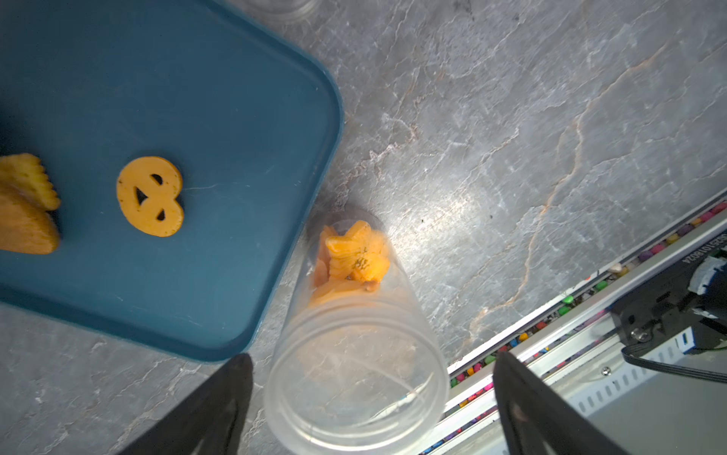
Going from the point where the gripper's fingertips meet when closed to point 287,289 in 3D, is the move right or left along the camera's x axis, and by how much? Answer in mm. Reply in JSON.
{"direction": "left", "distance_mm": 62}

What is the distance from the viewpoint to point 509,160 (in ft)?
0.634

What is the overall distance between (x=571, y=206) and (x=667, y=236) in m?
0.111

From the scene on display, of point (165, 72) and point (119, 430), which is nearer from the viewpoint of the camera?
point (165, 72)

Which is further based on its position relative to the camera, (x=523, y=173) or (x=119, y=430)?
(x=119, y=430)

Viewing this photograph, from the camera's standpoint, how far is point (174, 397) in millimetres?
217

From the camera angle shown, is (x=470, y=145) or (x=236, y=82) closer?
(x=236, y=82)

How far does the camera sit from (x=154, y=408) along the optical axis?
217 millimetres

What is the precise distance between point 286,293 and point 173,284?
0.080 metres

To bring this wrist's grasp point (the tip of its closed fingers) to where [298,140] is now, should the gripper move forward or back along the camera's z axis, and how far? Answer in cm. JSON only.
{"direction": "forward", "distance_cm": 7.5}

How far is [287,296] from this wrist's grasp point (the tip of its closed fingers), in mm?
125

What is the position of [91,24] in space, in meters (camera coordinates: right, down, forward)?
(-0.153, -0.103, 0.141)

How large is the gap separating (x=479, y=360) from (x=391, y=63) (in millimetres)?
252

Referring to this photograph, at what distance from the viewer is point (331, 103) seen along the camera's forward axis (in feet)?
0.541

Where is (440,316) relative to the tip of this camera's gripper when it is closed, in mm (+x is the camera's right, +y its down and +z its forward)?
(65, 26, 130)

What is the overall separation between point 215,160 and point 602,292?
344mm

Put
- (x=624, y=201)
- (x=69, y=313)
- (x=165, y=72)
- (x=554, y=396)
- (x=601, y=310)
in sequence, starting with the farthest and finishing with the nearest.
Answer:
(x=601, y=310) > (x=624, y=201) > (x=69, y=313) > (x=165, y=72) > (x=554, y=396)

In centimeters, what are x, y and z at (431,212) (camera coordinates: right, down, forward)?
(5.1, -0.9, 19.7)

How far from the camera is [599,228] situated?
0.722ft

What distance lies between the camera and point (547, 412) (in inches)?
2.67

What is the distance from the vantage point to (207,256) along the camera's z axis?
18.4cm

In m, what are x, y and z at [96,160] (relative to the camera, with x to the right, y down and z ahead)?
(-0.169, -0.037, 0.159)

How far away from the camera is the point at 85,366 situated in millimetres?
200

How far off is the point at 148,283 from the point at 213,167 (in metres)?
0.095

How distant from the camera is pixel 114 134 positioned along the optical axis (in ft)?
0.514

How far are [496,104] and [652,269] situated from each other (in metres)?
0.217

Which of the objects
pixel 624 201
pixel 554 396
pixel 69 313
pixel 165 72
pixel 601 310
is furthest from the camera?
pixel 601 310
